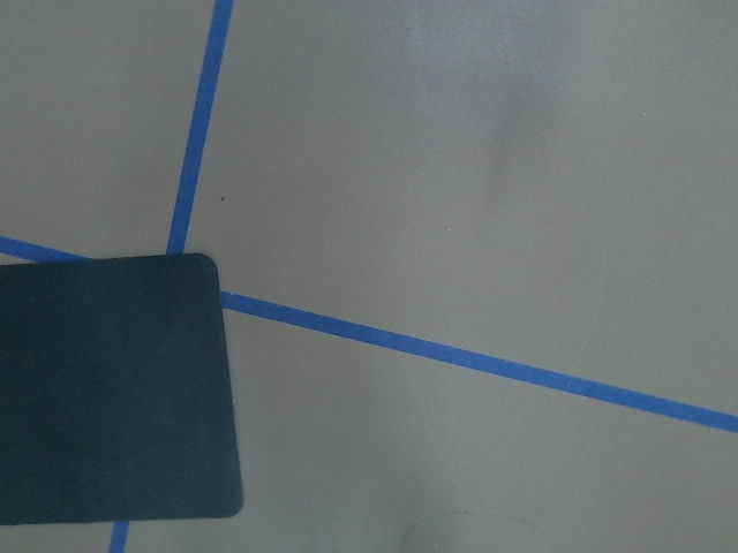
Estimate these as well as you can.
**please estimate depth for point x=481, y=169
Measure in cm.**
29.5

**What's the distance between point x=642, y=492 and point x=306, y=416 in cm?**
20.9

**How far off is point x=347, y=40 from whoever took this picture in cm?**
28.7

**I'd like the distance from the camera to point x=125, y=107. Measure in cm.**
29.5

